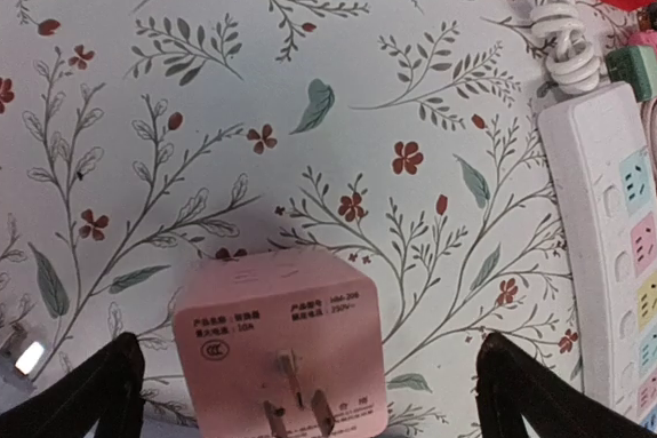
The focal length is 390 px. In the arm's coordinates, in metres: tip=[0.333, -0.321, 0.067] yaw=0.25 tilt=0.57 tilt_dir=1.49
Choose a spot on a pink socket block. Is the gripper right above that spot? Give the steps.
Pink socket block: pixel (296, 303)
Going straight down, the gripper lands at: (303, 350)
Gap right in the picture: about -0.002 m
Gap up in the picture: about 0.014 m
Picture right, in the arm's axes = (cos(yaw), sin(yaw)) = (cos(0.25), sin(0.25)) = (0.969, 0.247)
Picture up, in the arm's axes = (-sin(yaw), cos(yaw)) = (-0.247, 0.969)
Move = gap right * picture right + gap up * picture up = -0.002 * (0.969, 0.247) + 0.014 * (-0.247, 0.969) = (-0.005, 0.013) m
Target = tip + move = (0.333, -0.321) + (-0.005, 0.013) = (0.328, -0.308) m
Distance to move = sqrt((-0.005)^2 + 0.013^2) = 0.014 m
Lined up (within 0.02 m)? 0.014 < 0.02, so yes
